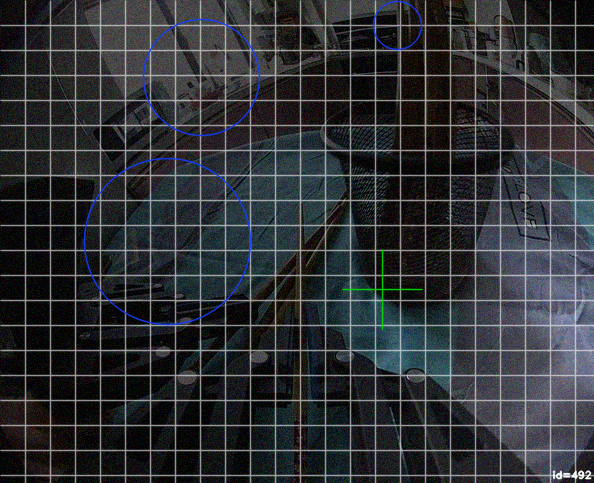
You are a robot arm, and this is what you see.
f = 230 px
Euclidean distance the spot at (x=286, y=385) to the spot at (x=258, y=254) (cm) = 13
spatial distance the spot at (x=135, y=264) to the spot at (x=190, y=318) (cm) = 23
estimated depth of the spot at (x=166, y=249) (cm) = 25
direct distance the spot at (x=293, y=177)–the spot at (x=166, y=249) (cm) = 18
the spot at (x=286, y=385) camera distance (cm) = 7
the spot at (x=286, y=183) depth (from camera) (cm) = 25
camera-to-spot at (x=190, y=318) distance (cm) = 11
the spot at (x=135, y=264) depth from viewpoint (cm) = 26
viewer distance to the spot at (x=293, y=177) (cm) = 25
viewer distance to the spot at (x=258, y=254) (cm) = 19
